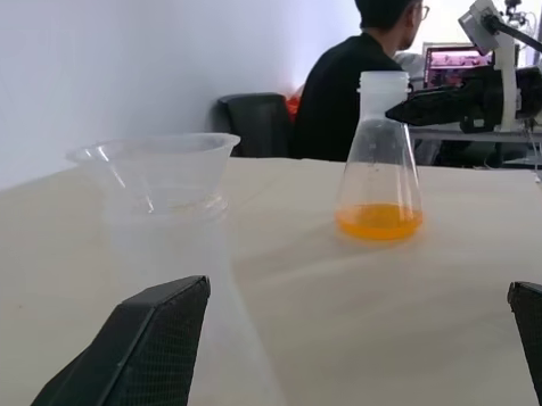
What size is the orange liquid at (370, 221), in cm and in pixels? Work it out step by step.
Actual size: about 8.6 cm
Endpoints: (337, 221), (421, 221)
Apparent size = 421 - 337 = 84 px
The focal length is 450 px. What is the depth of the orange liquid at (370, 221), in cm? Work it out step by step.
Depth = focal length * actual size / apparent size = 450 * 8.6 / 84 = 46.1 cm
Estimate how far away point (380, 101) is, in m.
0.37
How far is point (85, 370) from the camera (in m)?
0.06
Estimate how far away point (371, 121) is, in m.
0.38
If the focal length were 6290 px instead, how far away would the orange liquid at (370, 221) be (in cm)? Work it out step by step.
Depth = focal length * actual size / apparent size = 6290 * 8.6 / 84 = 644.0 cm
